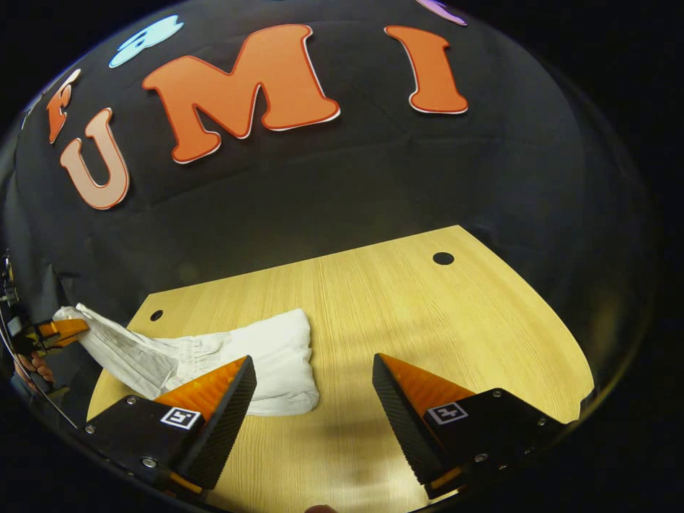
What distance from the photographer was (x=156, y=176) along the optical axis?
39.0 centimetres

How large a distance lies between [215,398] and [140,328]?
2.351ft

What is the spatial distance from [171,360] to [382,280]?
0.52 m

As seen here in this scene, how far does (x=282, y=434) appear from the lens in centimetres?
23.8

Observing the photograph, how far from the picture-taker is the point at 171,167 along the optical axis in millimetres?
385

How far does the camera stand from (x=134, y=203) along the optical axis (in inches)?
16.44

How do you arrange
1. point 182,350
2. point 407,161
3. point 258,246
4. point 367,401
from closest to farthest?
point 367,401 < point 182,350 < point 407,161 < point 258,246

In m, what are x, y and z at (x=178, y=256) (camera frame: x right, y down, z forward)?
(-0.487, -0.004, 0.568)

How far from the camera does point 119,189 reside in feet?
1.23

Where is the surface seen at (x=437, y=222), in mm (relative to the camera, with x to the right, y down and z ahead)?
(273, -107, 615)

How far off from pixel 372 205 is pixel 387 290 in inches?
9.12

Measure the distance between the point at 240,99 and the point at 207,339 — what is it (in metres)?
0.56

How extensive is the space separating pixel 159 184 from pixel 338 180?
43.7cm

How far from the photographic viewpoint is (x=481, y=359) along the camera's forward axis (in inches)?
11.49

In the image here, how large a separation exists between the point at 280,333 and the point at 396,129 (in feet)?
1.71

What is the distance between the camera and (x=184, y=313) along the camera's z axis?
538 mm

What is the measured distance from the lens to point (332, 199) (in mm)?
527

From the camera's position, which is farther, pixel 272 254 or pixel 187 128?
pixel 272 254

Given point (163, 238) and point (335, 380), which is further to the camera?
point (163, 238)

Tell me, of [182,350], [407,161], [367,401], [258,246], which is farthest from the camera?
[258,246]

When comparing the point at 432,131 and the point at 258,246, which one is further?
the point at 258,246

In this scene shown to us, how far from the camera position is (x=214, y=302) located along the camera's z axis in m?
0.56

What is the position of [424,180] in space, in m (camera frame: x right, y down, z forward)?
(0.209, -0.209, 0.517)
